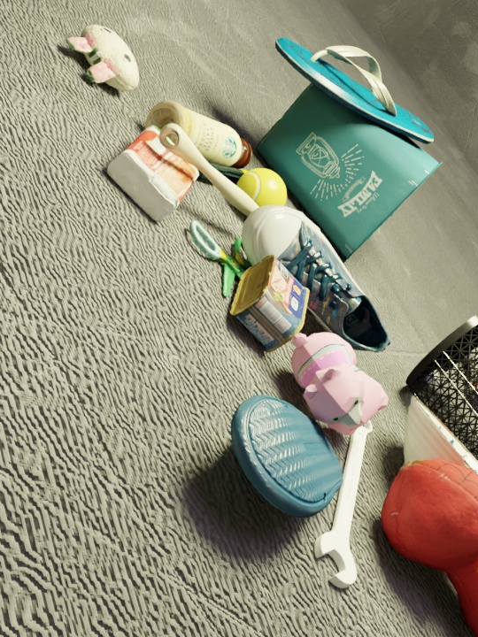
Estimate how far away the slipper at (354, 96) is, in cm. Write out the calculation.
Opposite edges: (276, 40), (434, 139)
Actual size across the line of sight ~ 26.9 cm
Apparent size = sqrt((434 - 276)**2 + (139 - 40)**2) = 186 px
Focal length ~ 810 px
Depth = focal length * actual size / apparent size = 810 * 26.9 / 186 = 117.1 cm
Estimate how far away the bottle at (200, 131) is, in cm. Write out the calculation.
Opposite edges: (152, 107), (249, 160)
Actual size across the line of sight ~ 13.7 cm
Apparent size = sqrt((249 - 152)**2 + (160 - 107)**2) = 111 px
Depth = focal length * actual size / apparent size = 810 * 13.7 / 111 = 100.0 cm
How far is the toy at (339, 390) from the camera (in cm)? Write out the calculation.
Opposite edges: (296, 334), (366, 423)
Actual size across the line of sight ~ 11.3 cm
Apparent size = sqrt((366 - 296)**2 + (423 - 334)**2) = 113 px
Depth = focal length * actual size / apparent size = 810 * 11.3 / 113 = 81.0 cm
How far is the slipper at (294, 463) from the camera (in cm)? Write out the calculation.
Opposite edges: (238, 407), (331, 501)
Actual size across the line of sight ~ 11.3 cm
Apparent size = sqrt((331 - 238)**2 + (501 - 407)**2) = 132 px
Depth = focal length * actual size / apparent size = 810 * 11.3 / 132 = 69.3 cm
